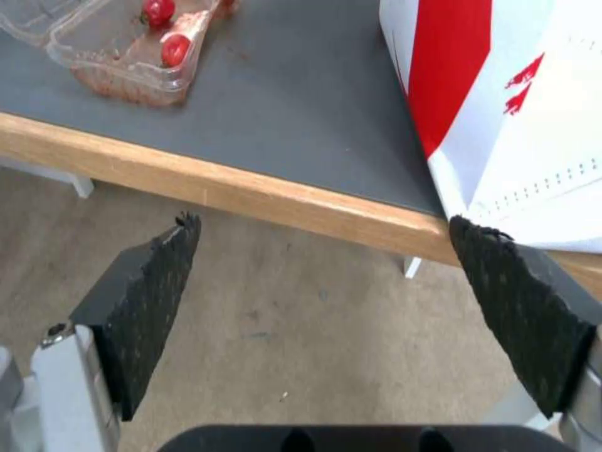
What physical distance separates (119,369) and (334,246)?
44.30 inches

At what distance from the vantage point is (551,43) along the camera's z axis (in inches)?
5.42

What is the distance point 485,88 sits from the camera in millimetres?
162

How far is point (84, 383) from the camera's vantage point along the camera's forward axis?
0.206ft

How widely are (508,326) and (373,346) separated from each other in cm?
92.4

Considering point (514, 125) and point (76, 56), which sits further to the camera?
point (76, 56)

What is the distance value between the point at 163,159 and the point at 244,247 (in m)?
0.91

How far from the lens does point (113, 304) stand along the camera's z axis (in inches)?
3.01

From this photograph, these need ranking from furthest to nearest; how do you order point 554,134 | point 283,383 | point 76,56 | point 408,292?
1. point 408,292
2. point 283,383
3. point 76,56
4. point 554,134

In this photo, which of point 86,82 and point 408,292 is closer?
point 86,82

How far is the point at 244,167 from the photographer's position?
22.0 cm

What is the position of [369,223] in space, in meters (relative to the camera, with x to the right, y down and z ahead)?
(0.048, -0.002, 0.215)

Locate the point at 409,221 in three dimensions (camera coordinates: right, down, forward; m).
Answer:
(0.074, -0.003, 0.211)

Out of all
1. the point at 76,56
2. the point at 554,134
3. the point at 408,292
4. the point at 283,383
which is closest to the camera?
the point at 554,134

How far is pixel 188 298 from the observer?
988 millimetres

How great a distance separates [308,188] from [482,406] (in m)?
0.97

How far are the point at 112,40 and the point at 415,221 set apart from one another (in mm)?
281

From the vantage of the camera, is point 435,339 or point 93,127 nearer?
point 93,127

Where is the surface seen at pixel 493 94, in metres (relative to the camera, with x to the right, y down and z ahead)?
(0.100, -0.052, 0.159)

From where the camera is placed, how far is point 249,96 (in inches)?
10.49

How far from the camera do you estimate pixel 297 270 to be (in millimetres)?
1091

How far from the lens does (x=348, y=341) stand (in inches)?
37.94

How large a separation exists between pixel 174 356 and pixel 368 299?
634mm
